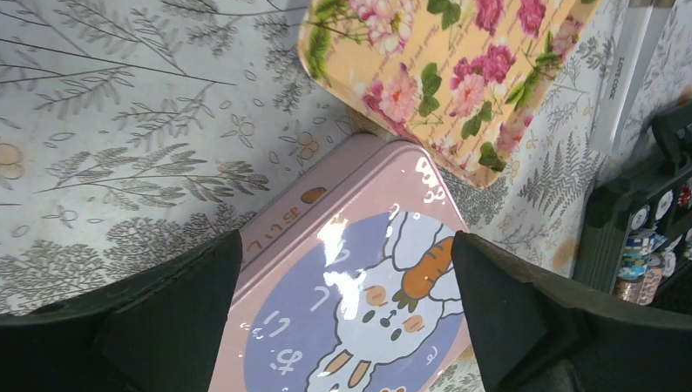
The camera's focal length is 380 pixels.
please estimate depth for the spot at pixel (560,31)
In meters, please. Around 0.308 m
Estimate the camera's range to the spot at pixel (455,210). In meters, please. Around 0.234 m
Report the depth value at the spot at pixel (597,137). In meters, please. Around 0.394 m
